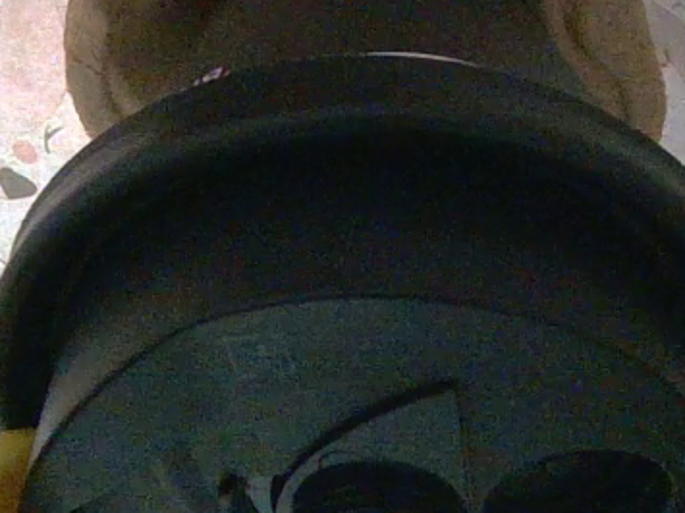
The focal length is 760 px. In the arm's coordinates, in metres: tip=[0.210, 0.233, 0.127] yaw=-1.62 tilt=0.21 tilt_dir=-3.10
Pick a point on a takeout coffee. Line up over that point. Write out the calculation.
Takeout coffee: pixel (369, 234)
Spot straight below the gripper: (371, 463)
Offset right in the picture: about 0.000 m
Offset up in the picture: about 0.041 m
Picture right, in the arm's axes = (cos(yaw), sin(yaw)) = (cos(-1.62), sin(-1.62)) = (-0.049, -0.999)
Picture up, in the arm's axes = (-sin(yaw), cos(yaw)) = (0.999, -0.049)
Move = offset right * picture right + offset up * picture up = 0.000 * (-0.049, -0.999) + 0.041 * (0.999, -0.049) = (0.041, -0.002) m
Goal = tip + move = (0.210, 0.233) + (0.041, -0.002) = (0.251, 0.231) m
Distance to move = sqrt(0.041^2 + (-0.002)^2) = 0.041 m
Lined up already (within 0.02 m)? 0.041 >= 0.02, so no
